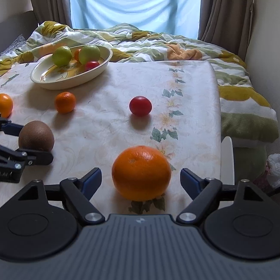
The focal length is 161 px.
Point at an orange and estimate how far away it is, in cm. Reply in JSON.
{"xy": [141, 172], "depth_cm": 13.3}
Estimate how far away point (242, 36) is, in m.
0.892
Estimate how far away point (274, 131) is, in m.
0.356
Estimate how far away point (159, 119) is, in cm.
23.2
